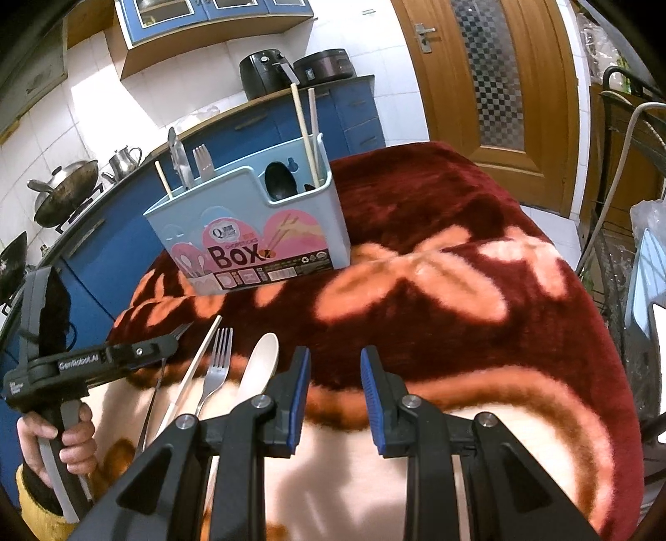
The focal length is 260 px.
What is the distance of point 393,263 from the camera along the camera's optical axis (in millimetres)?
200

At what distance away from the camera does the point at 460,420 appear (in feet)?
0.23

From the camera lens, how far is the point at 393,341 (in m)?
0.15

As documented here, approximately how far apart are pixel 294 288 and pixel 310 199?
0.256 feet

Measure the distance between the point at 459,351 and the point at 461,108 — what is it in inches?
54.47

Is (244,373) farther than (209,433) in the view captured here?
Yes

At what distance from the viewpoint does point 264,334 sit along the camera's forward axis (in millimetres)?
190

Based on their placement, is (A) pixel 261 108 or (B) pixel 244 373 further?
(A) pixel 261 108

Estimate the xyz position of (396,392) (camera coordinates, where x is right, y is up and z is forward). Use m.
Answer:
(0.023, -0.038, 0.086)

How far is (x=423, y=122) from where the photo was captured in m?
1.15

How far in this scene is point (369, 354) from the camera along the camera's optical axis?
11.1cm

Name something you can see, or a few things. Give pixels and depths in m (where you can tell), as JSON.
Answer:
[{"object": "fork", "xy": [217, 366], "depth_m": 0.180}, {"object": "wooden door", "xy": [491, 83]}, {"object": "blue kitchen counter", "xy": [258, 125], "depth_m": 0.750}, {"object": "box", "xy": [250, 233], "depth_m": 0.203}, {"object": "cream spoon", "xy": [260, 366], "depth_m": 0.161}]

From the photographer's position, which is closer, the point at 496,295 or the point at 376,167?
the point at 496,295

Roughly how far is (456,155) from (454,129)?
108.7 cm

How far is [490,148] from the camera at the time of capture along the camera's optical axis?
1.00 meters

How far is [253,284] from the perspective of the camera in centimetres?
24.4

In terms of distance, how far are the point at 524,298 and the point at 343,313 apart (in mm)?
131

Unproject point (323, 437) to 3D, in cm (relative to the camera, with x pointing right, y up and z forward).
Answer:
(-0.6, -8.1, 12.2)
